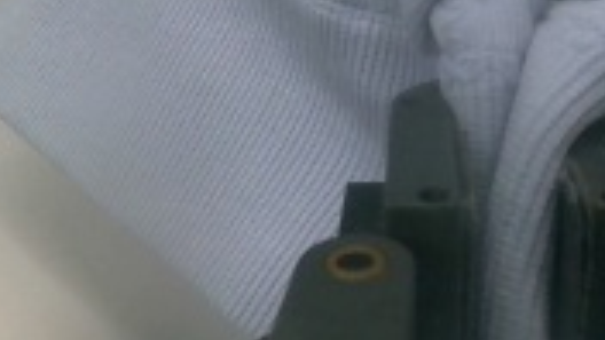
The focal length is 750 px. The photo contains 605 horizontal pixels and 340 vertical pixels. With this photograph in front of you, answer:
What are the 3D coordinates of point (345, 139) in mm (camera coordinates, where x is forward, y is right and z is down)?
(123, 7, -5)

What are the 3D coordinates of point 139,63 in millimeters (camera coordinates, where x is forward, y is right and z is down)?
(152, -31, -21)

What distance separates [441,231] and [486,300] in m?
0.016

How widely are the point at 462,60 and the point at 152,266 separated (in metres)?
0.127

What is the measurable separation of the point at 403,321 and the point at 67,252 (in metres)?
0.163

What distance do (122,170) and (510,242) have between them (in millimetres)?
85

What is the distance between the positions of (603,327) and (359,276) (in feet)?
0.094

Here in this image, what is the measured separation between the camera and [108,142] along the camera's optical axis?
15.2 centimetres

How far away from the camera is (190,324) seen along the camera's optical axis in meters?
0.189

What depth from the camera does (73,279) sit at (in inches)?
8.07

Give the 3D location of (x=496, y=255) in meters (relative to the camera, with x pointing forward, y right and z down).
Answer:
(0.087, 0.023, 0.010)

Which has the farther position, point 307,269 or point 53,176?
point 53,176

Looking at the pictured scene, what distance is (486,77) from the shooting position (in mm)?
93

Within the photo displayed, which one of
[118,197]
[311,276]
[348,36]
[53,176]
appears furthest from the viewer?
[53,176]

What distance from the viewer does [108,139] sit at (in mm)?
152

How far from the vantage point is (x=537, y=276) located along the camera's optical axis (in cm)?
8.6

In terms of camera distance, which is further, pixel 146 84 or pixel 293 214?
pixel 146 84

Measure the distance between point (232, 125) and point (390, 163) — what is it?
56 millimetres

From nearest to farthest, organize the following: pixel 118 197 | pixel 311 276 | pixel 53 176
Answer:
pixel 311 276 → pixel 118 197 → pixel 53 176

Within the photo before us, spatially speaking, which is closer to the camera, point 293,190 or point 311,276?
point 311,276

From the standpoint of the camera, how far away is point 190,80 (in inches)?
5.62

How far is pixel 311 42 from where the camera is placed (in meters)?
0.127

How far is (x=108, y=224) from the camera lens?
211 mm
